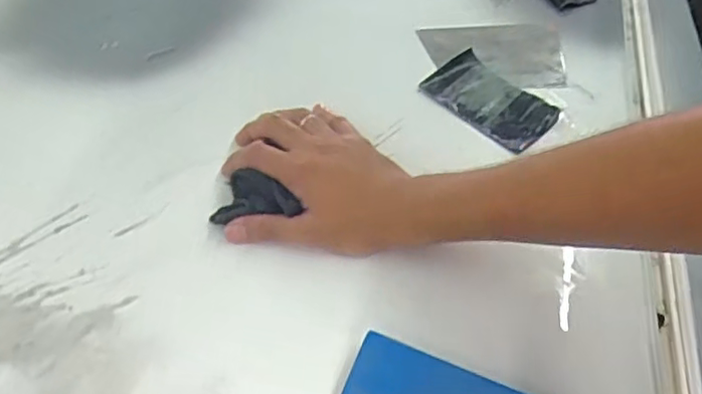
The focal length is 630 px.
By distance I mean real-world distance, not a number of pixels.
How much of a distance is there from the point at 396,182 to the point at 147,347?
20.8 cm

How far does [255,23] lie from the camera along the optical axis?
2.558 ft

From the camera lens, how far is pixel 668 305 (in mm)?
462

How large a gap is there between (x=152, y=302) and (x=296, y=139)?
0.518ft

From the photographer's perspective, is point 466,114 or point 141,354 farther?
point 466,114

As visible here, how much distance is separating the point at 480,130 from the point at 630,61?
211 mm

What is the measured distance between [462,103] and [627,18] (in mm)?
263

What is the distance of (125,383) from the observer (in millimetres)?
414

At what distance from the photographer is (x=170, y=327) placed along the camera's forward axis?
0.435 m

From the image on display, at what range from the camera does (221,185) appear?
506mm

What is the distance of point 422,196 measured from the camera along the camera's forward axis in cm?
44.5

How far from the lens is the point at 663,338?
457 mm

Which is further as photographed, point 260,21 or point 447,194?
point 260,21

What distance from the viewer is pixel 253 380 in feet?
1.359

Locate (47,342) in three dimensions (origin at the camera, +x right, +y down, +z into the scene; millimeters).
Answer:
(-207, 99, 430)

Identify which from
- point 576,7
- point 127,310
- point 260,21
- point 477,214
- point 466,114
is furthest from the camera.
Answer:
point 260,21

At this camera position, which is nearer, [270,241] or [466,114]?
[270,241]

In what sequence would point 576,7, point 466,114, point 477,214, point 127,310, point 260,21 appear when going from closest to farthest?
1. point 477,214
2. point 127,310
3. point 466,114
4. point 576,7
5. point 260,21

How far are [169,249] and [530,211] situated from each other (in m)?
0.262

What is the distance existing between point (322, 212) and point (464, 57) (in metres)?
0.234

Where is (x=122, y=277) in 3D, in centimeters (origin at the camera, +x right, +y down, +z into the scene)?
(-16.6, 5.9, 45.5)

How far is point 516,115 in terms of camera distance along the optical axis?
0.563 metres

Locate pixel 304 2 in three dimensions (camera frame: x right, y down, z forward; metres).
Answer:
(-0.057, -0.236, 0.762)
